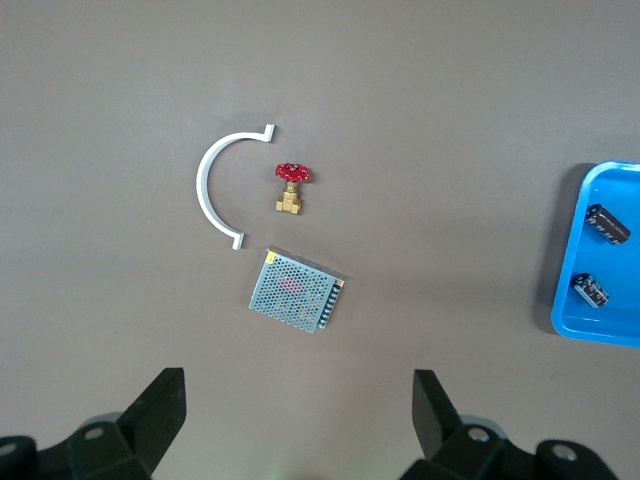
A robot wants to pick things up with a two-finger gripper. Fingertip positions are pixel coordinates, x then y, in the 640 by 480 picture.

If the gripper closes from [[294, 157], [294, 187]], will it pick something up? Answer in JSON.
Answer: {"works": true}

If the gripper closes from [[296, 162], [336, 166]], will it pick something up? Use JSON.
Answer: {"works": false, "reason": "finger_hits_object"}

